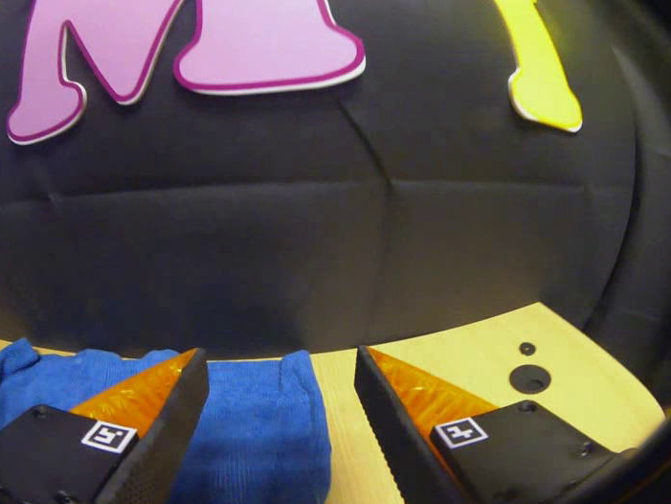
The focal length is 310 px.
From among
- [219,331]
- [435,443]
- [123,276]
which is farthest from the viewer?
[219,331]

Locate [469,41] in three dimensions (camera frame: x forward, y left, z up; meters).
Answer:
(0.209, -0.146, 0.225)

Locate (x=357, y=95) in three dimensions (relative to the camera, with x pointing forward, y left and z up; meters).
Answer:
(0.219, -0.023, 0.142)

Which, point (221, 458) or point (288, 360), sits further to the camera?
point (288, 360)

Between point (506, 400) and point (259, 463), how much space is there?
25.4 centimetres

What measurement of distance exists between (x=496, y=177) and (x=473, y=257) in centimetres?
10.5

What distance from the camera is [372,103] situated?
22.4 centimetres

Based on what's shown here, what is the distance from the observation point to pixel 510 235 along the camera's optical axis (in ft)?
1.077

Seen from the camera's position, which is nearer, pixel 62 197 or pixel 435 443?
pixel 435 443

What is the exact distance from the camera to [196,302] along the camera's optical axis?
0.945 ft

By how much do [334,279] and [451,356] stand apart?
194mm

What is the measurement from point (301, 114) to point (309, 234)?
4.67 inches

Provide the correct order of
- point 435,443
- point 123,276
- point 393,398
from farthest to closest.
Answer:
point 123,276 > point 393,398 > point 435,443

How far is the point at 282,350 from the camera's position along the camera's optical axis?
1.140 ft

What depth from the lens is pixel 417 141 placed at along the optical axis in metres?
0.249

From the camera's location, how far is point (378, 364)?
0.129 m

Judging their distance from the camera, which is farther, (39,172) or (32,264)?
(32,264)

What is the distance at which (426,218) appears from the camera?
0.291 m

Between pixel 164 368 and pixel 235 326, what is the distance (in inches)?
8.17

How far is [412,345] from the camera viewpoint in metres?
0.373

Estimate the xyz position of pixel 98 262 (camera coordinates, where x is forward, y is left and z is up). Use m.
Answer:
(0.241, 0.236, -0.015)

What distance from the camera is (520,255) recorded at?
351 millimetres

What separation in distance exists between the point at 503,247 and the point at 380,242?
6.65 inches
